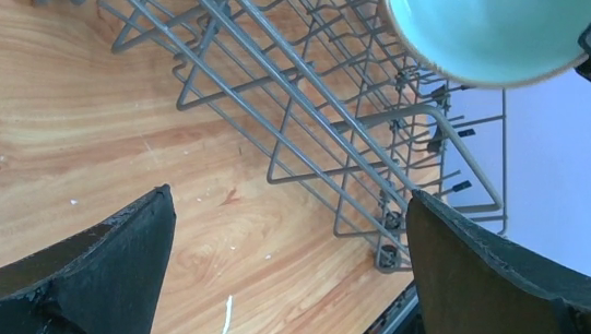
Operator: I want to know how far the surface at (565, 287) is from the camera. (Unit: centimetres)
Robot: 7.7 centimetres
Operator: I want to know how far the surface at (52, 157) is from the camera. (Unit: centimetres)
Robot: 30.2 centimetres
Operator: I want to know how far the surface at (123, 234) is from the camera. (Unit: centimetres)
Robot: 10.4 centimetres
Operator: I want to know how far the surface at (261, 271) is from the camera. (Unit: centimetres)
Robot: 43.8 centimetres
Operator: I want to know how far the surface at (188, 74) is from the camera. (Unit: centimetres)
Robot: 40.6 centimetres
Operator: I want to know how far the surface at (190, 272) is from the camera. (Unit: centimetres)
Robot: 37.5 centimetres
